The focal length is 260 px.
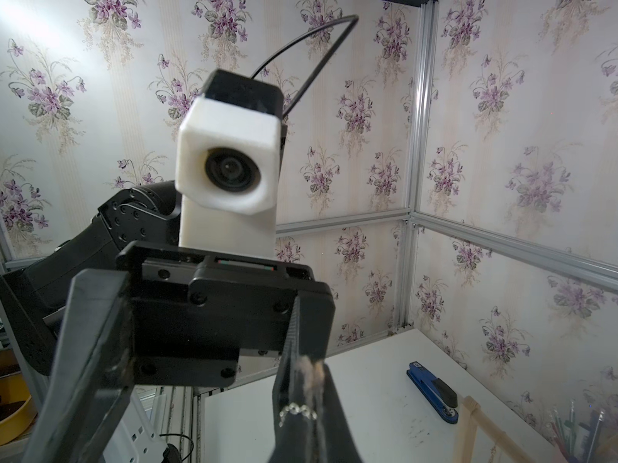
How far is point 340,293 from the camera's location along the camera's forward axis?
869 millimetres

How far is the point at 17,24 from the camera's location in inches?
17.69

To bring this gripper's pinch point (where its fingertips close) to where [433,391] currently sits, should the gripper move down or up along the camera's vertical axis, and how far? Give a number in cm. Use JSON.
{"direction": "down", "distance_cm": 31.5}

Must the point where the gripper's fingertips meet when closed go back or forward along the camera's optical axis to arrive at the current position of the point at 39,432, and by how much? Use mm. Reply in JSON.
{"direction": "back", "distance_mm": 29}

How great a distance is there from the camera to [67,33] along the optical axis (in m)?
0.476

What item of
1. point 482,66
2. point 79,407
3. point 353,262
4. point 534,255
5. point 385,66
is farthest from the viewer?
point 353,262

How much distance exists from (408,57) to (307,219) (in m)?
0.523

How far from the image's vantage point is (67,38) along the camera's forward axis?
1.564 feet

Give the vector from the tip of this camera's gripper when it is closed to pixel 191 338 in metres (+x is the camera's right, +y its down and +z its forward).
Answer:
(-0.065, 0.004, 0.046)

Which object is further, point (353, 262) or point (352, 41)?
point (353, 262)

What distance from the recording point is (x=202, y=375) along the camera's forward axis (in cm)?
14.4

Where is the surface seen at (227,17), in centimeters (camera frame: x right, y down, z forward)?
(-17.8, -43.5, 56.5)

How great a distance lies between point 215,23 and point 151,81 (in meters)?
0.181

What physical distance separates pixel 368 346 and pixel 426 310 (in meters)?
0.229

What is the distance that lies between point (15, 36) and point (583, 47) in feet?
3.315

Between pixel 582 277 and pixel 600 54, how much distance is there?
0.372 metres

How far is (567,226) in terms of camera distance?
0.516 m

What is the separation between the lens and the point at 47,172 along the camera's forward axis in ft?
1.696

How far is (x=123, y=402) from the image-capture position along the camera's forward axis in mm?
113

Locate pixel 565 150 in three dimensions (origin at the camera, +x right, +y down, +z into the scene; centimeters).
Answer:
(50.6, -14.9, 50.8)

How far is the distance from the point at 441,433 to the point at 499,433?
31.2cm

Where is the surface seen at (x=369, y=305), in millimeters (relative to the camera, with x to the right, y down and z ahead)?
(217, 243, 925)

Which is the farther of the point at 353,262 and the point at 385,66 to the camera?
the point at 353,262

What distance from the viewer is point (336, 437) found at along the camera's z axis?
2.49 inches

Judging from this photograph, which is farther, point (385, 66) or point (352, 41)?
point (385, 66)

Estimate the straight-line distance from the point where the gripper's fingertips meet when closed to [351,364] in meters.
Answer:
0.759

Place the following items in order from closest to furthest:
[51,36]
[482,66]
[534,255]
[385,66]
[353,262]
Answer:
[51,36], [534,255], [482,66], [385,66], [353,262]
